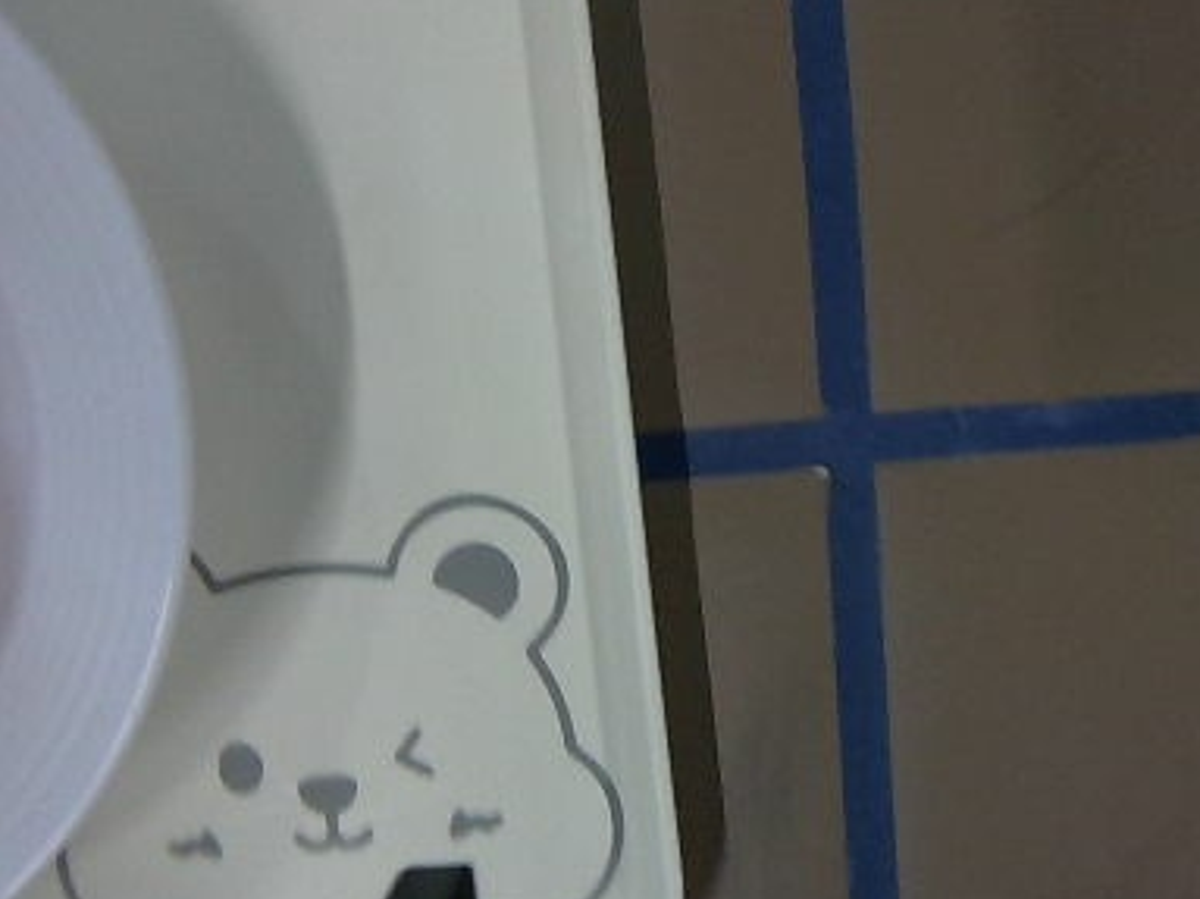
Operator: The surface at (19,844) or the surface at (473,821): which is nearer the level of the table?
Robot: The surface at (473,821)
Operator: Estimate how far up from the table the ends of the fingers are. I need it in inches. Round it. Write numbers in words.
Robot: Five inches
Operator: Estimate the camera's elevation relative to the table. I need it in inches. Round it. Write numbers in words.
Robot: Twelve inches
